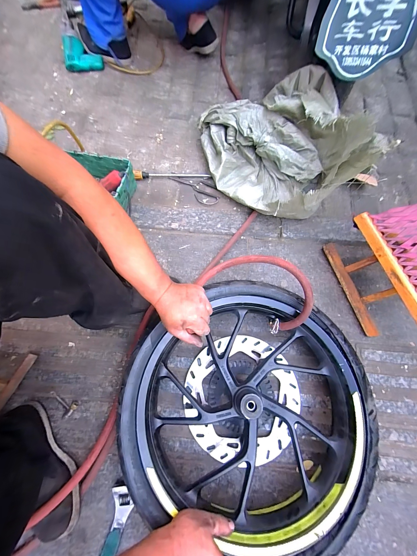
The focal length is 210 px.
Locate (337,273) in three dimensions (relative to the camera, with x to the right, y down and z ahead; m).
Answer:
(0.393, -0.012, 0.653)

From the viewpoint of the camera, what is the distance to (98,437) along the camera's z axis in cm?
50.3

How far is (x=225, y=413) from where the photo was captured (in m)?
0.455

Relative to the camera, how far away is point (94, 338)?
0.586 metres

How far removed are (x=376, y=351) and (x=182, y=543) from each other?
1.972 feet

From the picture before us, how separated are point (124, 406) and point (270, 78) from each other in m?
1.364

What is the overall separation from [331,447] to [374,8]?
102.2 centimetres

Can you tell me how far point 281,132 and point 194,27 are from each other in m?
0.594

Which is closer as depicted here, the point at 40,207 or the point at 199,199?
the point at 40,207

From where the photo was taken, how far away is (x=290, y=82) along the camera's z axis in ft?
2.261

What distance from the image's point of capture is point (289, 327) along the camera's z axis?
0.492 m

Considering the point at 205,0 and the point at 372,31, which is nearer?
the point at 372,31

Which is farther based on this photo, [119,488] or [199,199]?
[199,199]

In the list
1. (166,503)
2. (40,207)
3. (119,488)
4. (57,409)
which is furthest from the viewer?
(57,409)

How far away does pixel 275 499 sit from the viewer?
0.476 metres

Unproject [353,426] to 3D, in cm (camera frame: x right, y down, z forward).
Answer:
(29.6, 30.3, 43.6)

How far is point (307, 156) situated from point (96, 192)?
0.674 m

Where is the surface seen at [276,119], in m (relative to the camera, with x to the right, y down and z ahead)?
(0.228, -0.529, 0.714)

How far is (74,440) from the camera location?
1.670 feet

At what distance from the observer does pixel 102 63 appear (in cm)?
91.0

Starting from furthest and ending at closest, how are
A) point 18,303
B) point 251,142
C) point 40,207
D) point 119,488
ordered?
1. point 251,142
2. point 119,488
3. point 18,303
4. point 40,207

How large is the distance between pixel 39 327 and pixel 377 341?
94.6 centimetres

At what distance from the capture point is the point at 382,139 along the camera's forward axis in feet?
1.739
